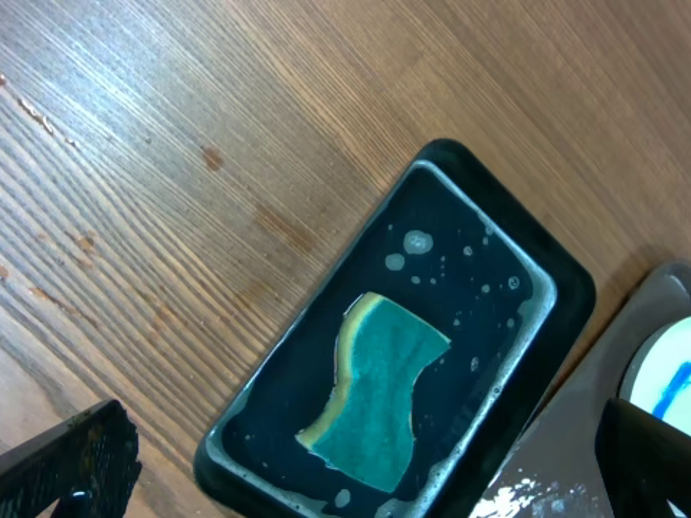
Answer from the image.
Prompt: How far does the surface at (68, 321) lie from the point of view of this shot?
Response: Along the camera's viewing axis, the surface at (68, 321) is 27.8 cm out.

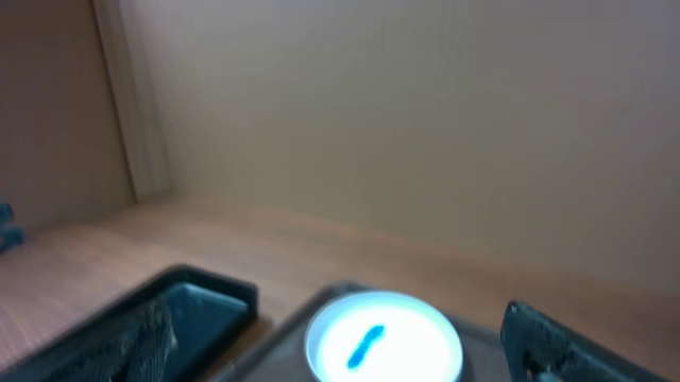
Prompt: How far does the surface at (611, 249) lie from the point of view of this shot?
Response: Along the camera's viewing axis, the surface at (611, 249) is 53.6 cm out.

